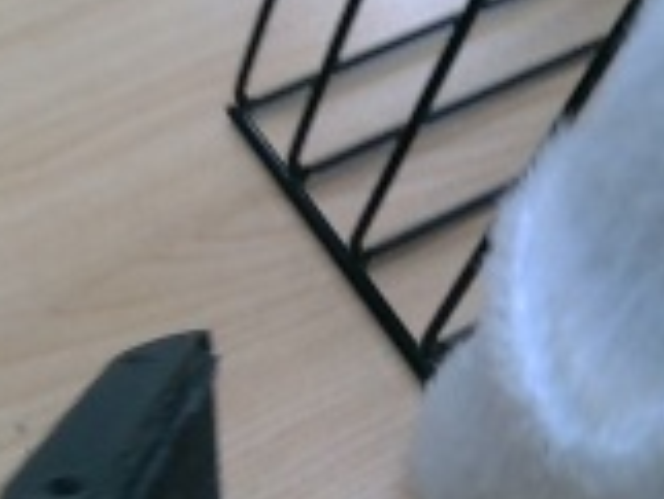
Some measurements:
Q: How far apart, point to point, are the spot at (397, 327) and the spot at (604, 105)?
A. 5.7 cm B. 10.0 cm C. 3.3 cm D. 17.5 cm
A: B
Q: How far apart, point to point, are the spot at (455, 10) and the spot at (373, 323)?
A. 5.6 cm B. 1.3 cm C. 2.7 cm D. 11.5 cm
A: D
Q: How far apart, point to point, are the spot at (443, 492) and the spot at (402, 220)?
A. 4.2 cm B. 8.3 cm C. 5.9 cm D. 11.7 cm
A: B
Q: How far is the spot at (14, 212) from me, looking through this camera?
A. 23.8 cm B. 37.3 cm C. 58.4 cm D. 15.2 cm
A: A
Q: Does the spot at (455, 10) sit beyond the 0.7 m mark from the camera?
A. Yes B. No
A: B
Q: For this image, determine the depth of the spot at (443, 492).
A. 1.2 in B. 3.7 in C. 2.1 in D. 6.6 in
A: D
